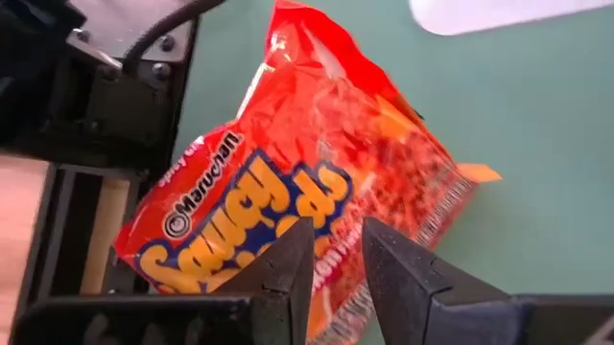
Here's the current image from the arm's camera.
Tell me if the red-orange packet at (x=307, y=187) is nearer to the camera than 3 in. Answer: No
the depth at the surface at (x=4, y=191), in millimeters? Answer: 178 mm
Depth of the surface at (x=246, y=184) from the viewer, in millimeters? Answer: 115 mm
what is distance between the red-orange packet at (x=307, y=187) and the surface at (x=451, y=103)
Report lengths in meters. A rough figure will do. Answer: 0.10 m
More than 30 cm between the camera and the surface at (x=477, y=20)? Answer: No
